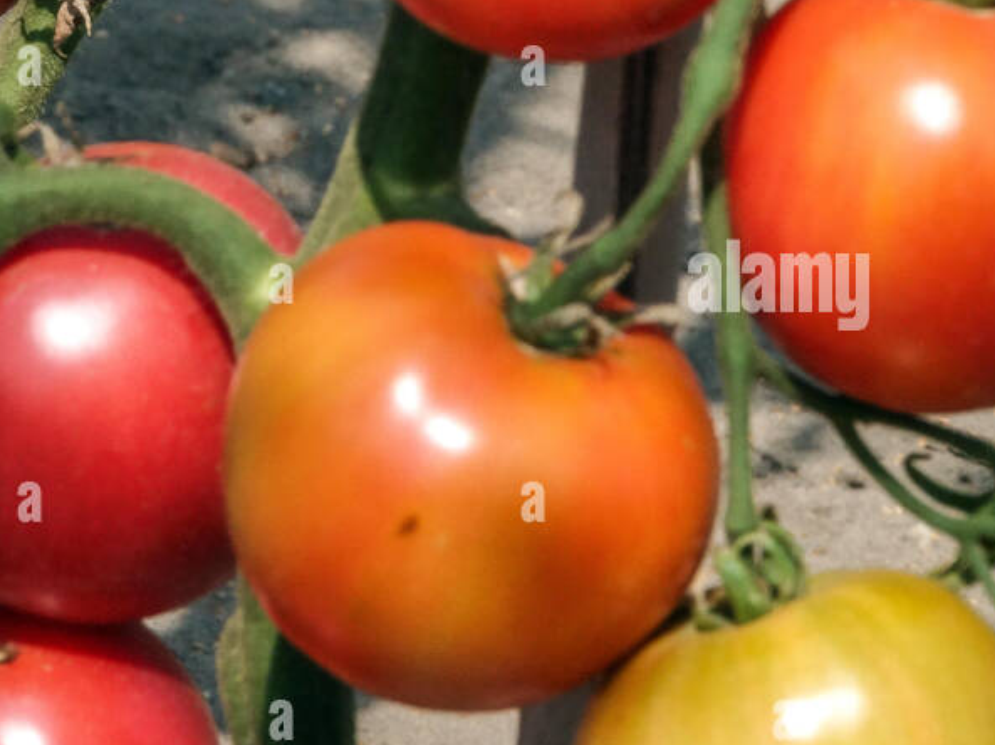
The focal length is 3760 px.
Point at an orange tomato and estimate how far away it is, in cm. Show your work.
Pixel: (458, 477)
Opposite edges: (249, 341), (668, 608)
Apparent size = sqrt((668 - 249)^2 + (608 - 341)^2) = 497 px
Real size ≈ 6.7 cm
Depth = focal length * real size / apparent size = 3760 * 6.7 / 497 = 50.7 cm
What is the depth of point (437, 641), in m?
0.504
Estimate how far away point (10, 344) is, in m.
0.548
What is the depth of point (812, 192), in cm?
51.6
